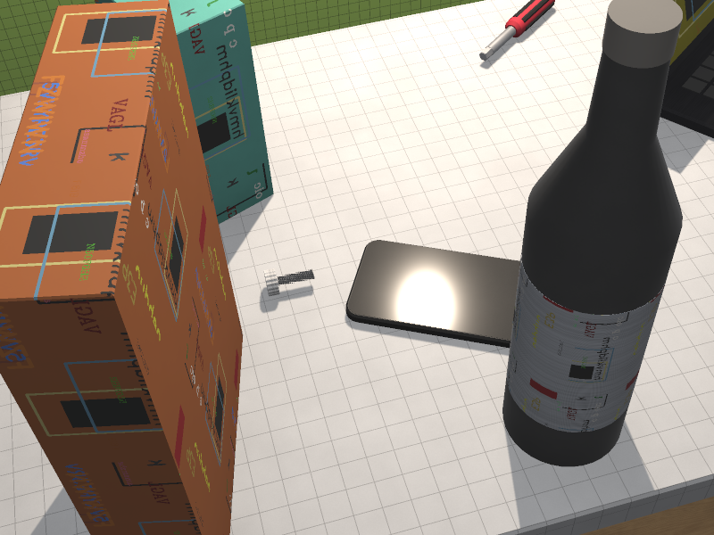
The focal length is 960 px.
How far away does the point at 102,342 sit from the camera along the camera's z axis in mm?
363

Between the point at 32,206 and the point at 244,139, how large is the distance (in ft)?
1.126

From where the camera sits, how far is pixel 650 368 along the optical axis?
0.637 meters

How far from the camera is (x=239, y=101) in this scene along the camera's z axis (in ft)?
2.240

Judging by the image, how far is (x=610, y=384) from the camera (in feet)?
1.732

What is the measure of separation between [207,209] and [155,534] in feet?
0.598

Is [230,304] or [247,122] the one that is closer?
[230,304]

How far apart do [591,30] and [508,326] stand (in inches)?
14.65

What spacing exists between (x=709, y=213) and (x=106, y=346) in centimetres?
52.0

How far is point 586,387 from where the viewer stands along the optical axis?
0.527 m

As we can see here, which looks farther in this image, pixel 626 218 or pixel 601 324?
pixel 601 324

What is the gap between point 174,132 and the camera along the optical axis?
1.532ft

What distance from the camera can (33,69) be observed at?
111.3cm

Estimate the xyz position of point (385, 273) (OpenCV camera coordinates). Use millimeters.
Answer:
(20, 4, 693)

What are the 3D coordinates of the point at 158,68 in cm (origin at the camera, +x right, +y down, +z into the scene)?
(-9.1, -9.1, 43.8)

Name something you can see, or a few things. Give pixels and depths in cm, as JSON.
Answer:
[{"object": "bottle", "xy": [596, 252], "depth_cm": 45.1}, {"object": "phone", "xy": [435, 292], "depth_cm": 67.9}]

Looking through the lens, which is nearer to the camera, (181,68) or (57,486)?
(181,68)

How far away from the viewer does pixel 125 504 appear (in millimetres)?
458
